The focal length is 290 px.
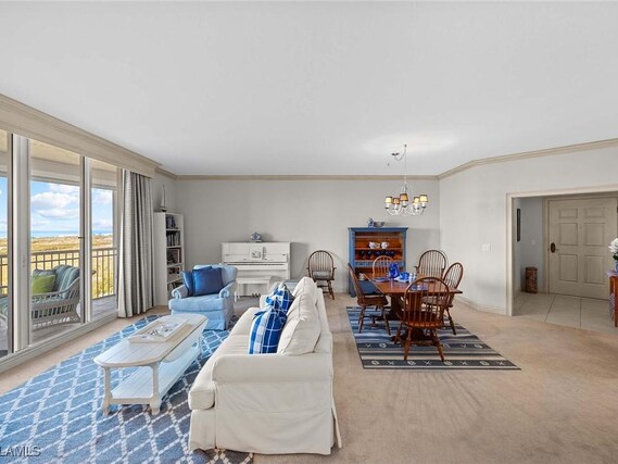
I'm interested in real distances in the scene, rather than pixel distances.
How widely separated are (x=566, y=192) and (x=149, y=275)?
680cm

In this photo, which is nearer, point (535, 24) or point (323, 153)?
point (535, 24)

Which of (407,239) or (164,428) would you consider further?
(407,239)

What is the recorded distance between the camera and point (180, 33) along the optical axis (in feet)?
5.85

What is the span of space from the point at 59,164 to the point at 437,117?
456cm

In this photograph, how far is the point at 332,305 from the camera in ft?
17.4

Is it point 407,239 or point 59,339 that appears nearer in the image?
point 59,339

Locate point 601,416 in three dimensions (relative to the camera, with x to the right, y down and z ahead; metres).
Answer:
(2.22, 1.41, 2.17)

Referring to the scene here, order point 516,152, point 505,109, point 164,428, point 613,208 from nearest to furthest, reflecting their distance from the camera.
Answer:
1. point 164,428
2. point 505,109
3. point 516,152
4. point 613,208

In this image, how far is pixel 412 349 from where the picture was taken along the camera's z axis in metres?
3.38

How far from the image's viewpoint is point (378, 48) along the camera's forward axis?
1903mm

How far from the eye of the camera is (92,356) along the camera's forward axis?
3239 millimetres

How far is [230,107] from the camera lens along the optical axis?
9.28 feet

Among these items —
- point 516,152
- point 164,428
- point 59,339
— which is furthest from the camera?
point 516,152

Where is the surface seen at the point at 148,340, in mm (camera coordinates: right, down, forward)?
(-1355, 917, 2458)

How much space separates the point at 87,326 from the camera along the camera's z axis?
13.1ft

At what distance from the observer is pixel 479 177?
4.97m

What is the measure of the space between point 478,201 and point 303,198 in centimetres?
337

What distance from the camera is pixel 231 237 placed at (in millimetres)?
6380

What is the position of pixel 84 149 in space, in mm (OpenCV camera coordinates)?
(-2853, -1048, 3712)

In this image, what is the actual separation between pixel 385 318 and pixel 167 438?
2.67 metres

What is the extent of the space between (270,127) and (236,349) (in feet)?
7.87

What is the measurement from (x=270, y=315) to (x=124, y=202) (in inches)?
152
